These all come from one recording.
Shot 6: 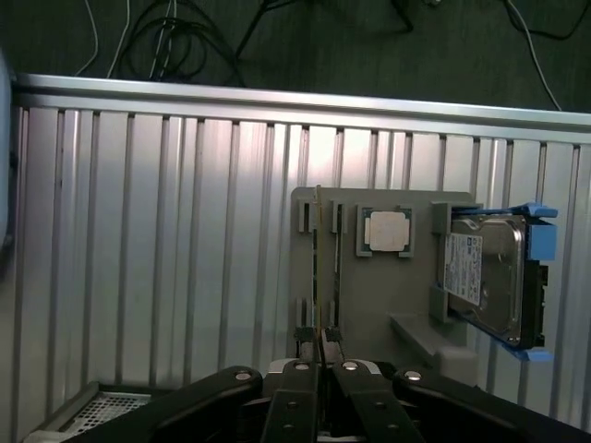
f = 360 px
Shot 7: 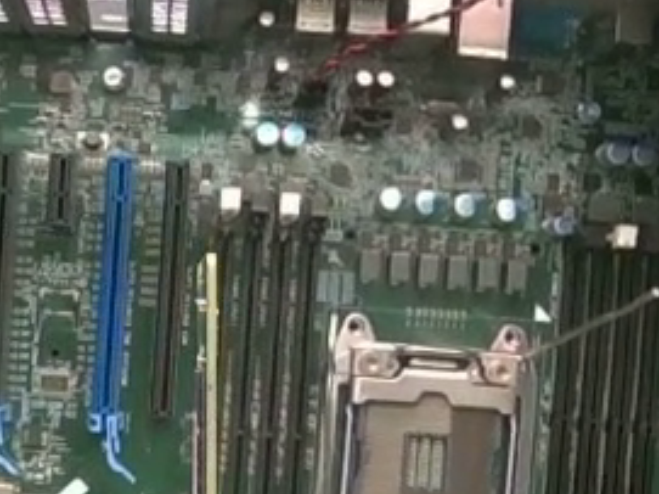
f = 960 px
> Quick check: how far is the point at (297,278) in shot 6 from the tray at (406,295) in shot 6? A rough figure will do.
About 5 inches.
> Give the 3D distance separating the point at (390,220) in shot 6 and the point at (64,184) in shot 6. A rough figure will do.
15 inches
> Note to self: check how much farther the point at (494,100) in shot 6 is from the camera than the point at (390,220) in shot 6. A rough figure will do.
I'd say 34 inches.
